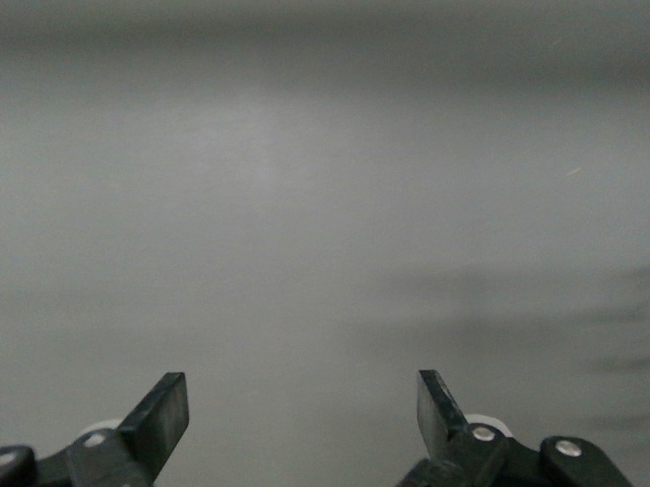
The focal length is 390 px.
d(the surface at (289, 333), the surface at (343, 268)): 11.3 cm
point-to-point distance the surface at (24, 281)–the surface at (490, 19): 68.9 cm
the surface at (289, 333) z-depth: 52.0 cm
farthest of the surface at (490, 19) and the surface at (153, 413): the surface at (490, 19)
distance the surface at (281, 181) to the surface at (153, 413): 39.7 cm
the surface at (290, 226) distance from lens: 50.2 cm
camera range to the surface at (343, 268): 50.3 cm
the surface at (281, 181) camera depth: 49.5 cm
